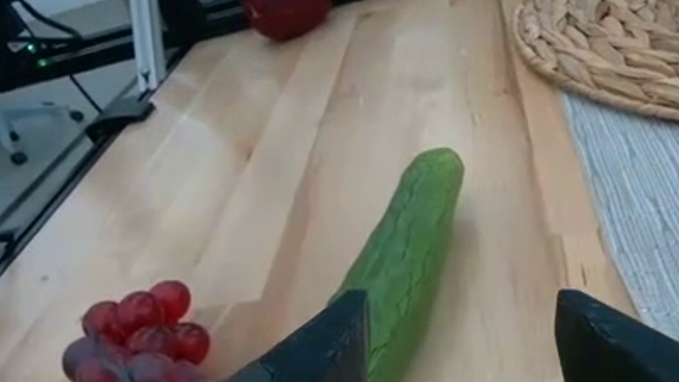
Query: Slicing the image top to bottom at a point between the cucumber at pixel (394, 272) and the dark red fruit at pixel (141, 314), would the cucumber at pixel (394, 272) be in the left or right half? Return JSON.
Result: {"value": "right"}
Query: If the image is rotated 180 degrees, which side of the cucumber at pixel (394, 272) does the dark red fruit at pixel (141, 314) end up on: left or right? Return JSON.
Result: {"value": "right"}
